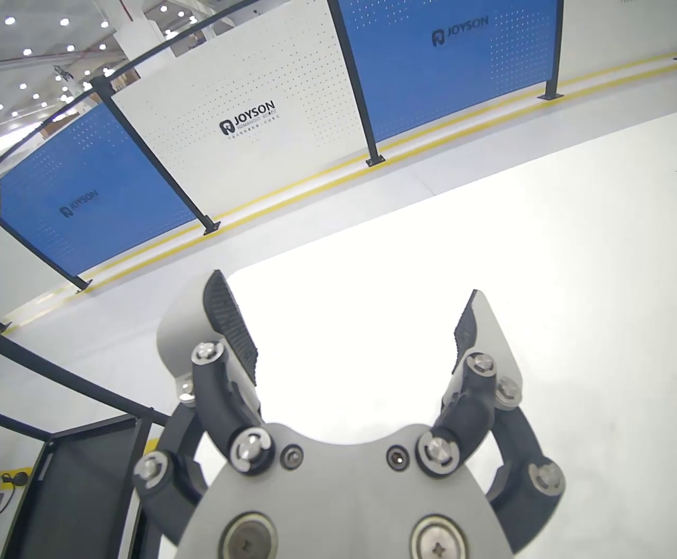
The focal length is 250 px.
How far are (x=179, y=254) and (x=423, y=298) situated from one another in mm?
2262

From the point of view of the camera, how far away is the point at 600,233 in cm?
24.9

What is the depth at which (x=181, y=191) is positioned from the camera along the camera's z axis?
5.904ft

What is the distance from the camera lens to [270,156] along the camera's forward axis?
5.867ft

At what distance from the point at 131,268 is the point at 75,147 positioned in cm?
97.3

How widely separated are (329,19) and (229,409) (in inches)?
77.33

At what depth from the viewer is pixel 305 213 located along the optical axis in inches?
70.25

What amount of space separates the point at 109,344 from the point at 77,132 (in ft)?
4.307

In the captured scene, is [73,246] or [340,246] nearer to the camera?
[340,246]

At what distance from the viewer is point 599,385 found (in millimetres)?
169

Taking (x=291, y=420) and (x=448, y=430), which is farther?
(x=291, y=420)

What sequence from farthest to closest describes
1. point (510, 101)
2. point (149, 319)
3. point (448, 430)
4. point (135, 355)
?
point (510, 101) > point (149, 319) > point (135, 355) > point (448, 430)

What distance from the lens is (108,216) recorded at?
1807mm

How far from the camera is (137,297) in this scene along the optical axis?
1738 mm

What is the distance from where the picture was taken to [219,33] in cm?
129.5

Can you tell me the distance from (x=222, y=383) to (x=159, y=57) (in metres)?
2.041

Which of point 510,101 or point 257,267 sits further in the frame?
point 510,101

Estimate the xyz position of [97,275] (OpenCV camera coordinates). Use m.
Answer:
(-2.205, -0.036, 2.135)

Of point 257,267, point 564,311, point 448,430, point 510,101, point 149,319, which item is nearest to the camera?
point 448,430

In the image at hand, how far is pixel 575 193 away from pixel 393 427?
34.7 cm

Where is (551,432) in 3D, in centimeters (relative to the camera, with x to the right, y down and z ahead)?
(14.1, 10.4, 16.2)

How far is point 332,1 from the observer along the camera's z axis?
130.0 cm

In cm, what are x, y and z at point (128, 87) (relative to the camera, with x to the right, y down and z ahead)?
(-124.8, -110.7, 134.1)
